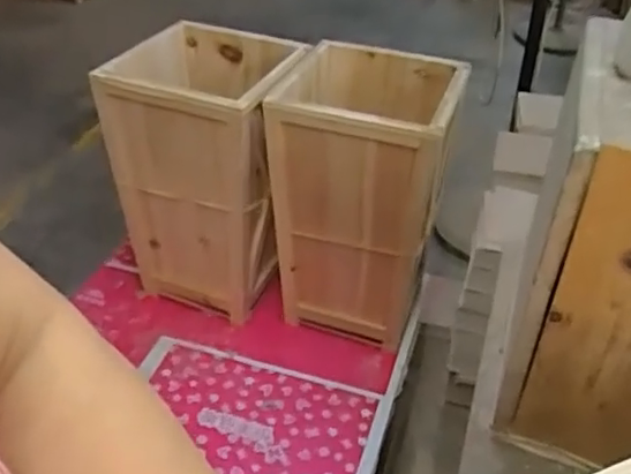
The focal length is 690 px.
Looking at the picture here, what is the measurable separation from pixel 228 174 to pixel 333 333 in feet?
1.128

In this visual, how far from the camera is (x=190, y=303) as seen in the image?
4.019 ft

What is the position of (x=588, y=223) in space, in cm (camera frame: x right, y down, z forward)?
(23.2, -1.2, 58.2)

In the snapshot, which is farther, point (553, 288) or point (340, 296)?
point (340, 296)

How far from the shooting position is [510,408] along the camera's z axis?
76.0cm

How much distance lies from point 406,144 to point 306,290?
33.2cm

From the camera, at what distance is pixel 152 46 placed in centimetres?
119.3

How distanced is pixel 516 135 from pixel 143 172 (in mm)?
785

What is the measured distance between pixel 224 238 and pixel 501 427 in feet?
1.748

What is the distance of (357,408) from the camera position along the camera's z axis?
1107 millimetres

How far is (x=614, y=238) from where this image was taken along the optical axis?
579 mm

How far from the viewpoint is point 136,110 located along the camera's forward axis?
101.3 cm

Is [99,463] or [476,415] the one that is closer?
[99,463]

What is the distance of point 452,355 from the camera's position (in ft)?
4.252

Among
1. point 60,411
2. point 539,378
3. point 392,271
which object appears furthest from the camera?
point 392,271

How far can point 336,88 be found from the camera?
3.602 ft

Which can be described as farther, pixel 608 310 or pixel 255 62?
pixel 255 62

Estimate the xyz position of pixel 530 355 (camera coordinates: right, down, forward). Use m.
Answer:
(0.217, 0.120, 0.702)

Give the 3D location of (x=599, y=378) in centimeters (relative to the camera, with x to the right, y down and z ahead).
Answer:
(27.6, 13.8, 67.6)

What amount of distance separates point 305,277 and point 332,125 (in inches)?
11.35

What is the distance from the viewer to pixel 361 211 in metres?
1.011

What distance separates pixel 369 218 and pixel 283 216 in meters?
0.136

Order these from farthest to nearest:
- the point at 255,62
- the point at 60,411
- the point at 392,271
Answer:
the point at 255,62 → the point at 392,271 → the point at 60,411
